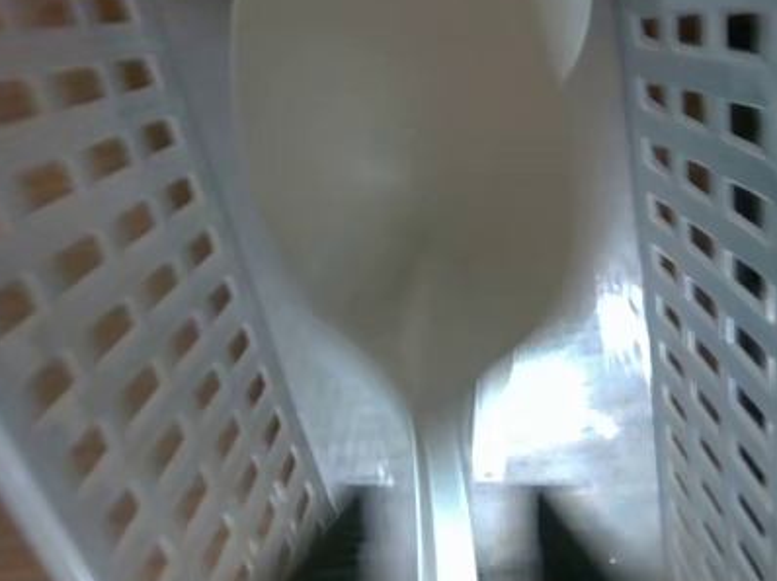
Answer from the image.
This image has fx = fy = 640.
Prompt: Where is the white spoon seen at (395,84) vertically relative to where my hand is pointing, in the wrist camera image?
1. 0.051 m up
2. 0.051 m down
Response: 1

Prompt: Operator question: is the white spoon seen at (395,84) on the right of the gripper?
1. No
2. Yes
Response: 1

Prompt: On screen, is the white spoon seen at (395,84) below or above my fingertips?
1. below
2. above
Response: 2

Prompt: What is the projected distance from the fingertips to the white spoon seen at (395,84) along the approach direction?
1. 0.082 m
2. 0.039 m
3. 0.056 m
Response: 1

